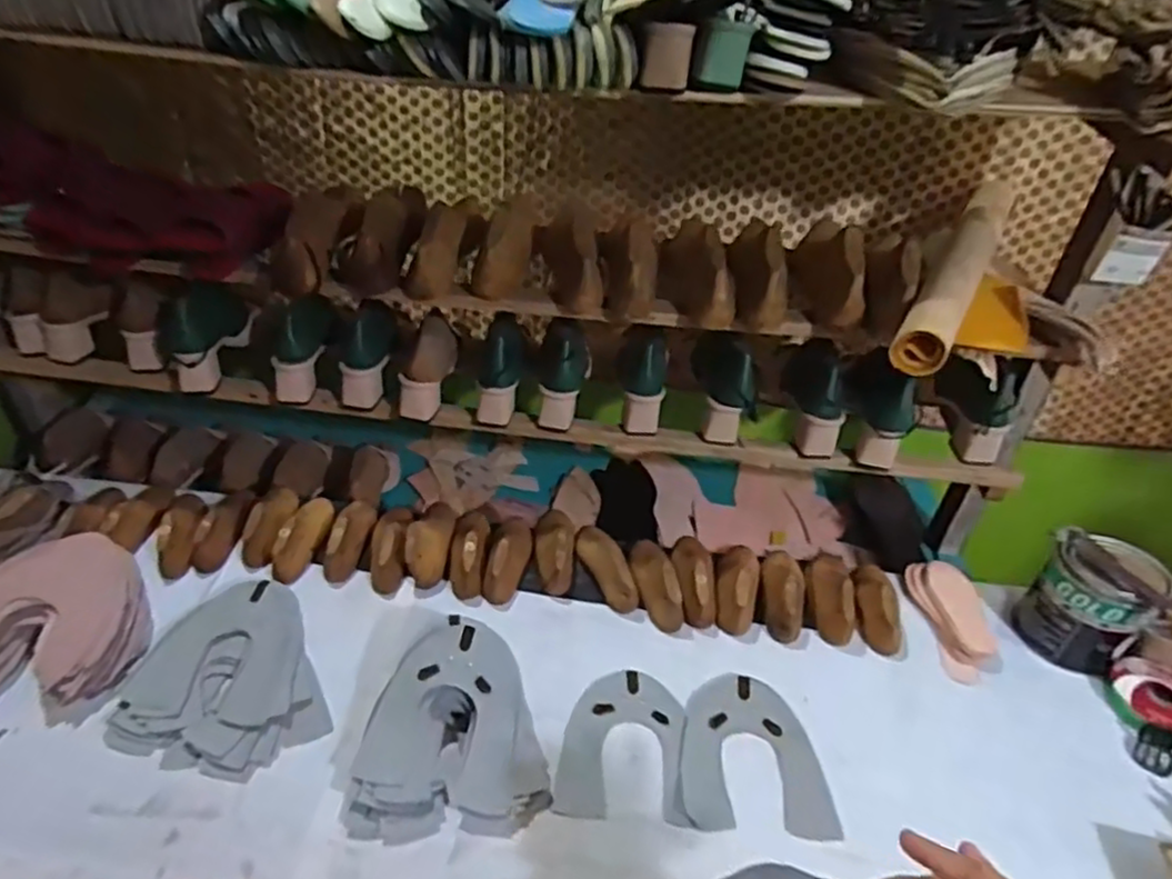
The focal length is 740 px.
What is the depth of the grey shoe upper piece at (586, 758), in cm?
77.0
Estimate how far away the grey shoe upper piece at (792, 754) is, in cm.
76.1
